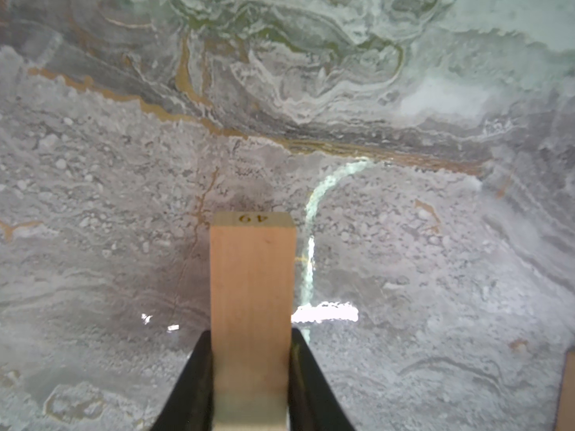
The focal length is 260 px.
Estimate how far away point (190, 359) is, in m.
0.078
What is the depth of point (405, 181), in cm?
9.9
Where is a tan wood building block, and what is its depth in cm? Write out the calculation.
Pixel: (252, 239)
Endpoints: (211, 321), (290, 321)
Span in the image = 290 − 211 = 79 px
Actual span ≈ 2.4 cm
Depth = focal length × actual span / span in the image = 260 × 2.4 / 79 = 7.9 cm
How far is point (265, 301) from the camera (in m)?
0.078
